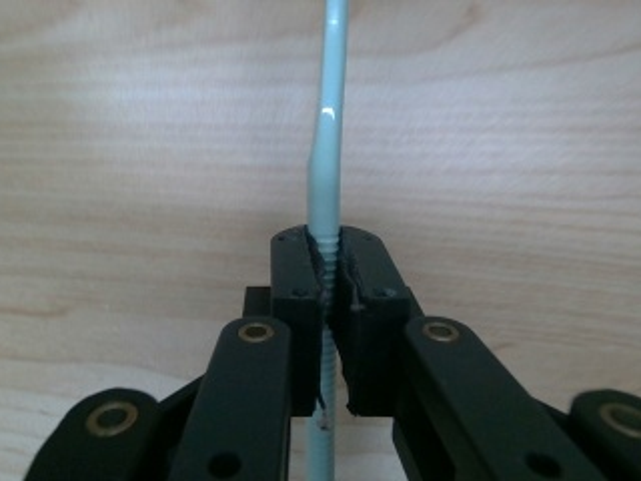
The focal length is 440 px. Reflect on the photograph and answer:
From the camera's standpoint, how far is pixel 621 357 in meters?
0.13

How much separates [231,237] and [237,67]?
1.91 inches

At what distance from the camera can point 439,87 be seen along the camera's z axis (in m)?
0.12

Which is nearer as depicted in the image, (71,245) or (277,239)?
(277,239)

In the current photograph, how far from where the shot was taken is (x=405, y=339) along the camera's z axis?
7.3 cm

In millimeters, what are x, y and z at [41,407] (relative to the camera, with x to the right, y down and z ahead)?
(-88, 53, 130)

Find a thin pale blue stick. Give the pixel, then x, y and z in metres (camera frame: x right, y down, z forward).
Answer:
(329,121), at (0.002, -0.033, 0.120)

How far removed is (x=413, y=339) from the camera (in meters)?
0.07

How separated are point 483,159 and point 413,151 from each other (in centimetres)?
2.0

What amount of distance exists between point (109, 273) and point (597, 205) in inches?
5.60

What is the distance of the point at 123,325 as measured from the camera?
5.05 inches

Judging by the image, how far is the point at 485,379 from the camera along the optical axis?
62 millimetres

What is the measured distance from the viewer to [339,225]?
115mm

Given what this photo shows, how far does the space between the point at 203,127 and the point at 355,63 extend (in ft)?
0.15

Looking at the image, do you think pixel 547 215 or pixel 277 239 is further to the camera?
pixel 547 215

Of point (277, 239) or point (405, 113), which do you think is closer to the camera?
point (277, 239)

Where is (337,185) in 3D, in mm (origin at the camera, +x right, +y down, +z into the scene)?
(4, -15, 117)

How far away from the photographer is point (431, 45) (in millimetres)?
122
